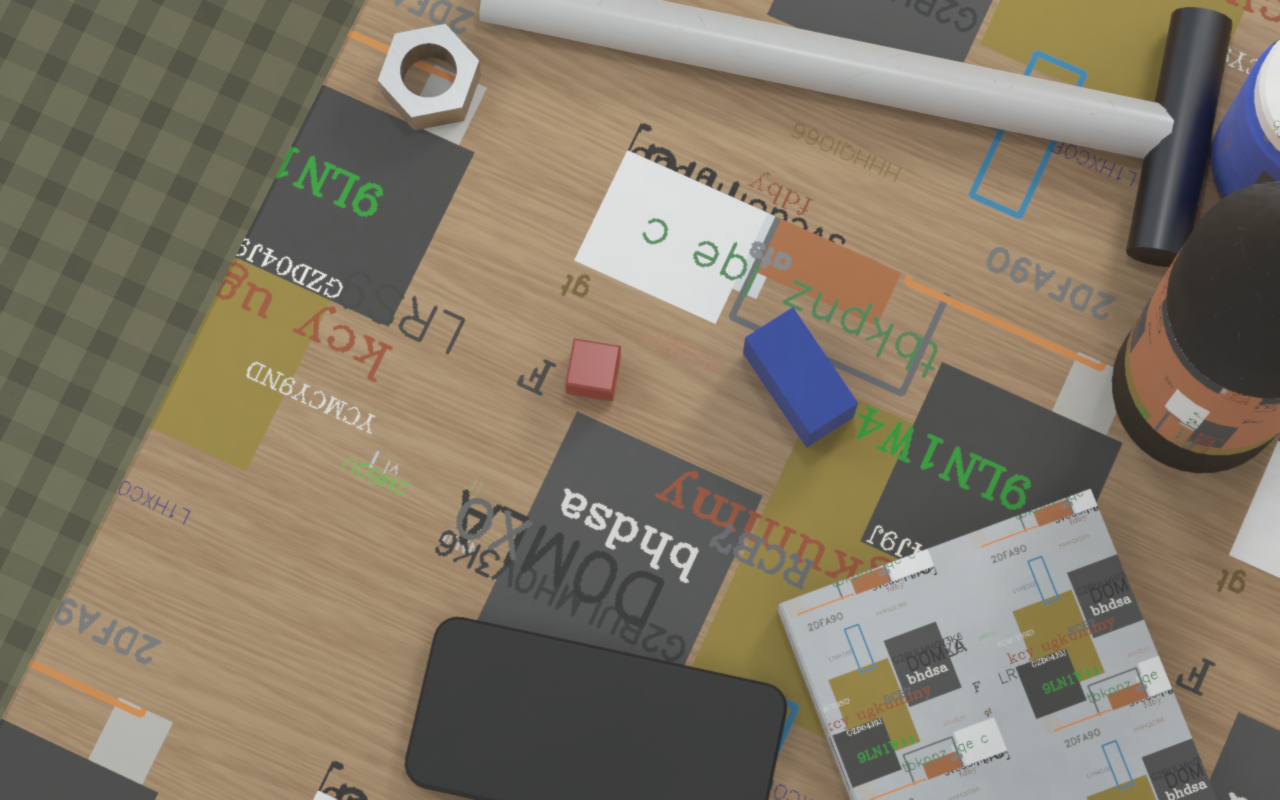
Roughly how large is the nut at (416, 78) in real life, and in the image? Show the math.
Real size ≈ 4.4 cm
Edge pixels: (380, 86), (479, 67)
Size in the image = √((479 - 380)² + (86 - 67)²) = 101 px
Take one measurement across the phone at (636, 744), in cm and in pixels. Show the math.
Real size ≈ 15.1 cm
Edge pixels: (419, 697), (773, 774)
Size in the image = √((773 - 419)² + (774 - 697)²) = 362 px
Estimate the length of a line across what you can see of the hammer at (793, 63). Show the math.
Real size ≈ 32.0 cm
Edge pixels: (480, 5), (1210, 142)
Size in the image = √((1210 - 480)² + (142 - 5)²) = 743 px
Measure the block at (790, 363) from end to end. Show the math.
Real size ≈ 5.3 cm
Edge pixels: (764, 325), (834, 428)
Size in the image = √((834 - 764)² + (428 - 325)²) = 125 px
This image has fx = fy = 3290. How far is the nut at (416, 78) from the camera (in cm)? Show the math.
Depth = focal length · real size / size in the image = 3290 · 4.4 / 101 = 143.3 cm
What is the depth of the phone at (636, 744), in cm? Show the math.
Depth = focal length · real size / size in the image = 3290 · 15.1 / 362 = 137.2 cm
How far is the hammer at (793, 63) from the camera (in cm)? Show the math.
Depth = focal length · real size / size in the image = 3290 · 32.0 / 743 = 141.7 cm
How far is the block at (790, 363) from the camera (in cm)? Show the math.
Depth = focal length · real size / size in the image = 3290 · 5.3 / 125 = 139.5 cm
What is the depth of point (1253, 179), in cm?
137.8
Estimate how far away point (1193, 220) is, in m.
1.411
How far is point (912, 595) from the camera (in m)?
1.379
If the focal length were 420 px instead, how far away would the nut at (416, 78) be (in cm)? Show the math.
Depth = focal length · real size / size in the image = 420 · 4.4 / 101 = 18.3 cm
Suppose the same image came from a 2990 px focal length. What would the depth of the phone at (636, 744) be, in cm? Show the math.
Depth = focal length · real size / size in the image = 2990 · 15.1 / 362 = 124.7 cm
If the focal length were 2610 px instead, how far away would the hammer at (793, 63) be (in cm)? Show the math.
Depth = focal length · real size / size in the image = 2610 · 32.0 / 743 = 112.4 cm
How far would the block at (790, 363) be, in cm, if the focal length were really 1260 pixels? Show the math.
Depth = focal length · real size / size in the image = 1260 · 5.3 / 125 = 53.4 cm
